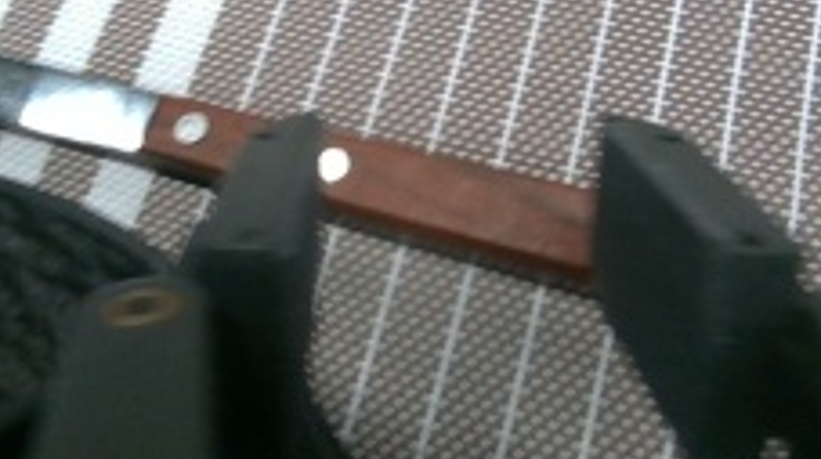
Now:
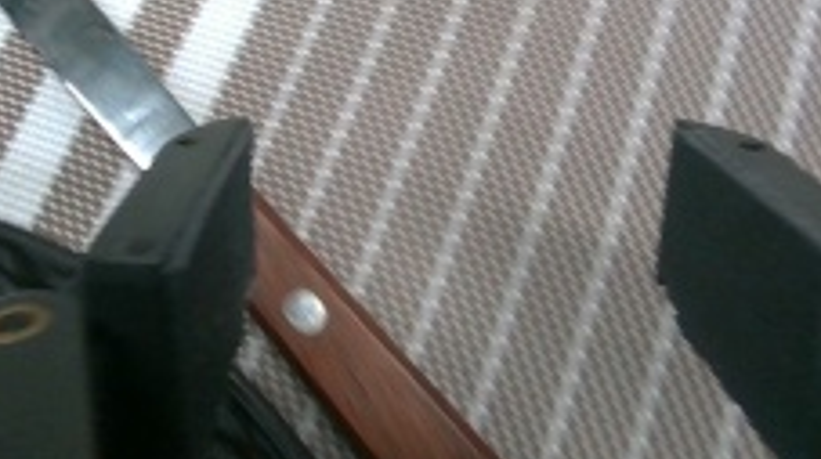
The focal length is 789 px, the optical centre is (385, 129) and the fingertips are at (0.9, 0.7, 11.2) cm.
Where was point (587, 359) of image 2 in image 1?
[538, 348]
